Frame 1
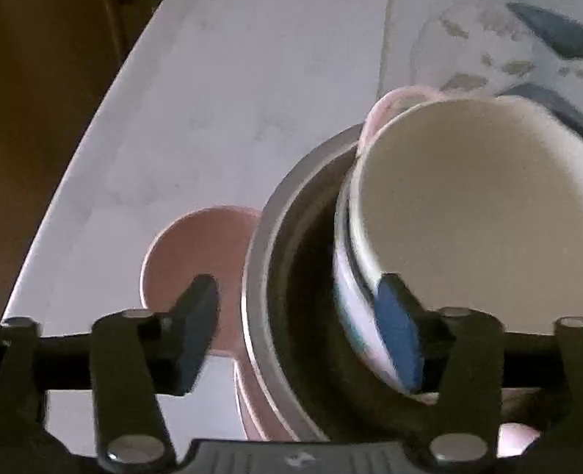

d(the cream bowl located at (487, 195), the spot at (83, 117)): 51.6 in.
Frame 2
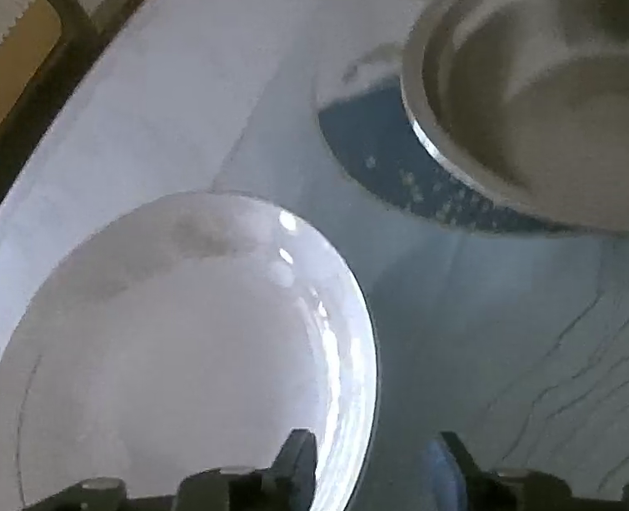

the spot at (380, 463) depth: 9.4 in.
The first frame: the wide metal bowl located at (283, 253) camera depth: 8.9 in.
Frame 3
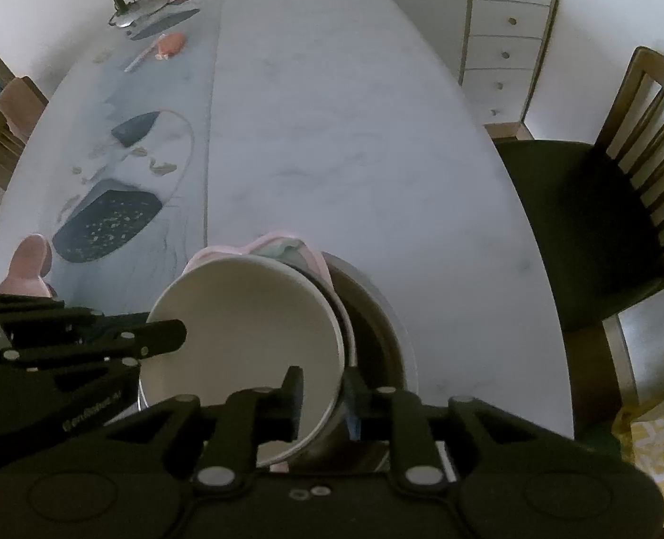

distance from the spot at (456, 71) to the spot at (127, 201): 40.9 in.
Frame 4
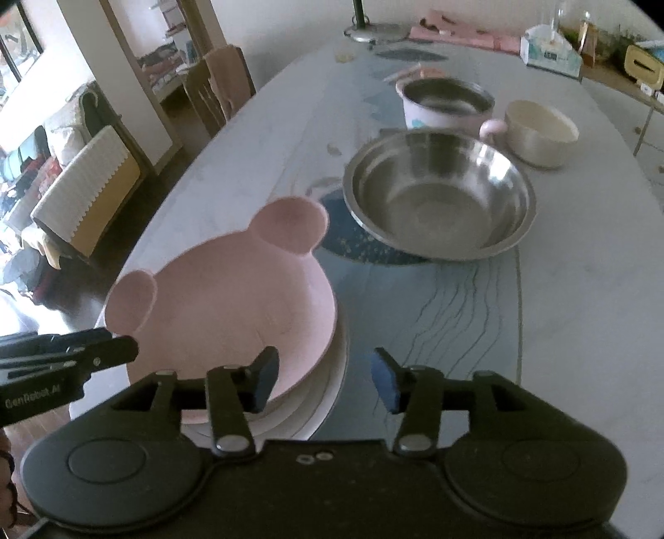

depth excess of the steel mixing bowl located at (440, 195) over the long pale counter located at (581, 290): 3.7 in.
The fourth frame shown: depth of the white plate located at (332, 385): 8.3 in.
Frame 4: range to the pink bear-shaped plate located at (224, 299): 10.9 in.
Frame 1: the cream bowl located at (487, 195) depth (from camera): 7.9 in.
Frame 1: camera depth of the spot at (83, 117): 52.2 in.
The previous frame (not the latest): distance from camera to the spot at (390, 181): 12.7 in.
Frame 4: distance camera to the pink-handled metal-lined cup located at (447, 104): 14.5 in.
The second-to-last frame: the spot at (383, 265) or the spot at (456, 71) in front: The spot at (383, 265).
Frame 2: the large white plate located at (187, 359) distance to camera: 11.4 in.
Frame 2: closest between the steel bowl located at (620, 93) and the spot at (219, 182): The steel bowl located at (620, 93).
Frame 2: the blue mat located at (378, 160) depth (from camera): 12.7 in.
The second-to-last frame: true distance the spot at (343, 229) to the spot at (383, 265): 1.9 in.
